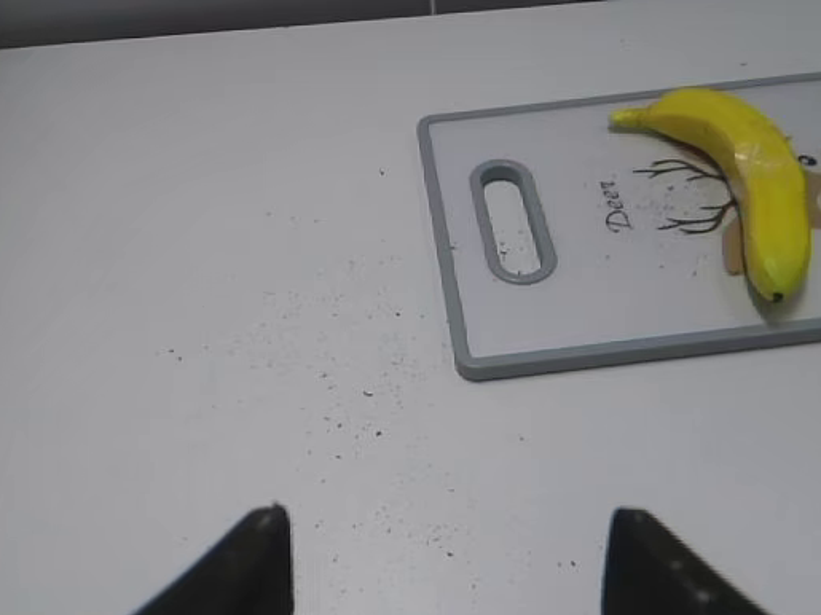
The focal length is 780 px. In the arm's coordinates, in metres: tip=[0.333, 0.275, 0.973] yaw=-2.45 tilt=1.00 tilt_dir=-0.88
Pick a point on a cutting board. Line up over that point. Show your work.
Cutting board: at (469, 364)
Where the gripper would land: below the picture
Error right in the picture ≈ 0.016 m
Error up in the picture ≈ 0.198 m
Picture right, in the arm's axes = (cos(yaw), sin(yaw)) = (cos(-2.45), sin(-2.45)) = (-0.770, -0.638)
Picture up, in the arm's axes = (-sin(yaw), cos(yaw)) = (0.638, -0.770)
Move = error right × picture right + error up × picture up = 0.016 × (-0.770, -0.638) + 0.198 × (0.638, -0.770) = (0.114, -0.163) m
Target = tip + move = (0.333, 0.275) + (0.114, -0.163) = (0.447, 0.112) m
Length of the move = √(0.114² + (-0.163)²) = 0.199 m
Lined up to begin with (within 0.02 m)? 0.199 ≥ 0.02, so no
